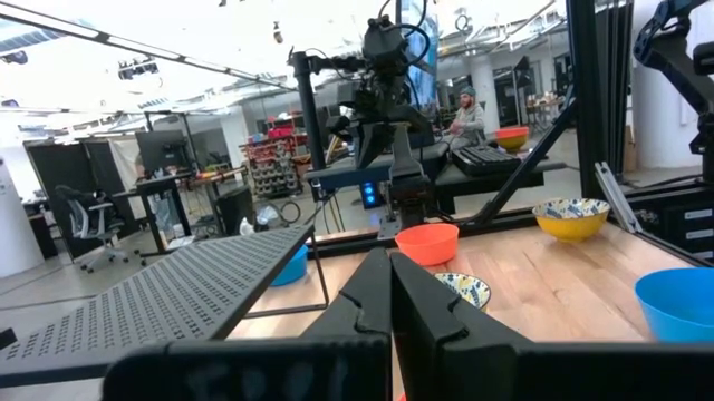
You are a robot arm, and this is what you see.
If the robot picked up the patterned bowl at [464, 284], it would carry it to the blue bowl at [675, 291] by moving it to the right in the frame.
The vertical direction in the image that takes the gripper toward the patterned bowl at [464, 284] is down.
